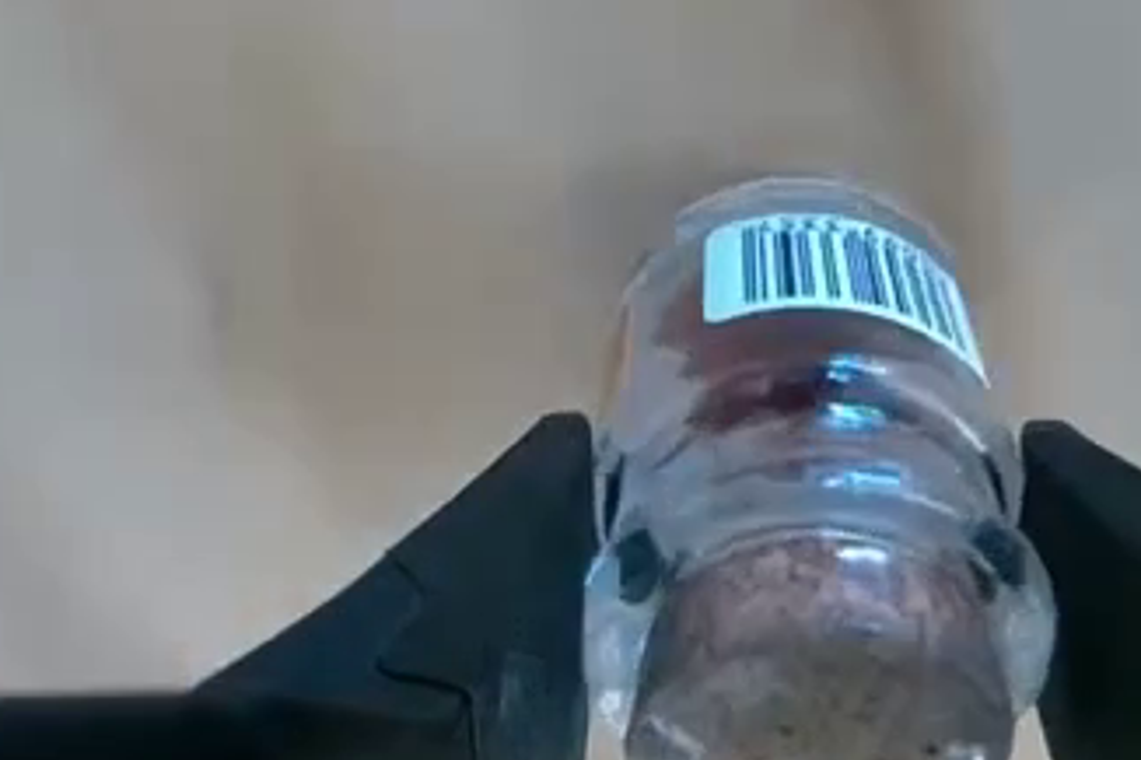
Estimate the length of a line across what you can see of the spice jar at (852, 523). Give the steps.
True size: about 3.1 cm
Edges: (600, 523), (1009, 523)
Size in the image = 1009 - 600 = 409 px
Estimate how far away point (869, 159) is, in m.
0.112
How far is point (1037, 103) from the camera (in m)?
0.107
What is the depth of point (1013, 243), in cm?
11.4
